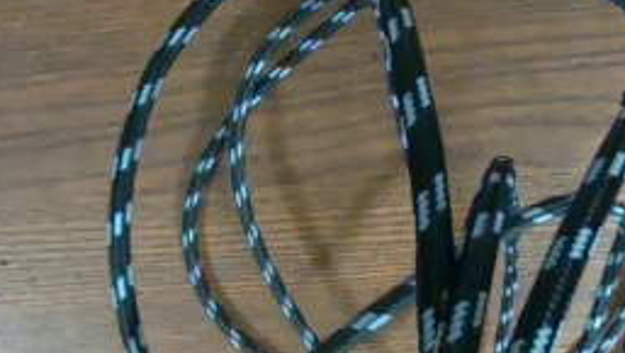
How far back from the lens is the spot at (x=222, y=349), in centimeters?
roughly 24.7 cm
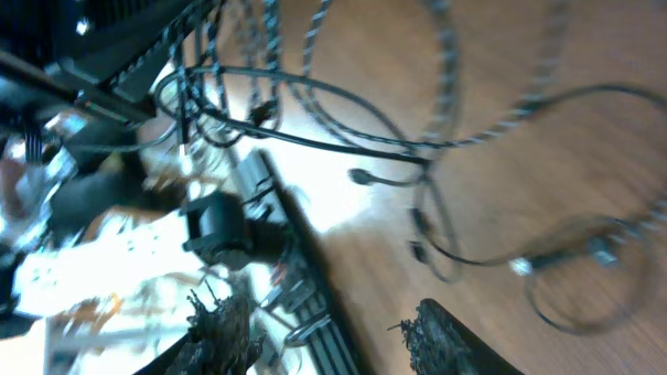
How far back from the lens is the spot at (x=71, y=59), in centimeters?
roughly 17.7 cm
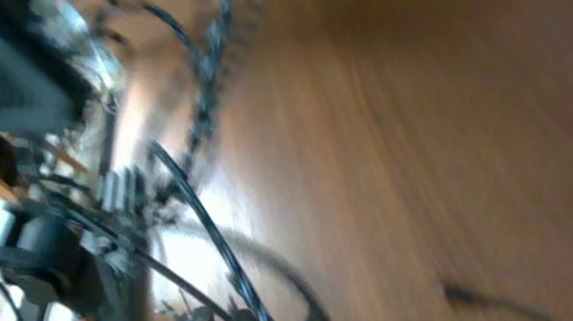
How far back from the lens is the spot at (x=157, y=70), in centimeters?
roughly 81.0 cm
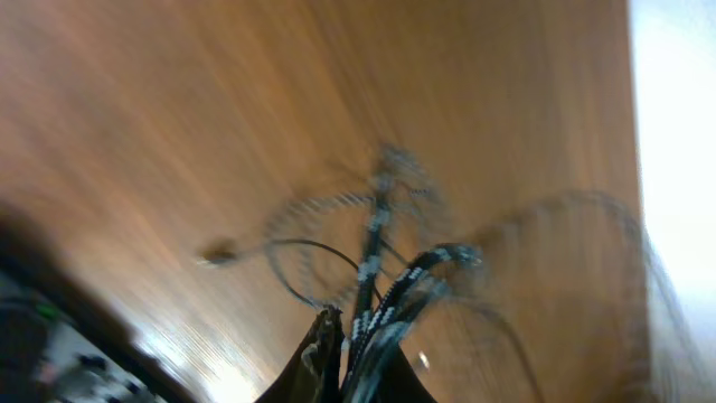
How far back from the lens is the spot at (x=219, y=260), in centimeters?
roughly 37.0 cm
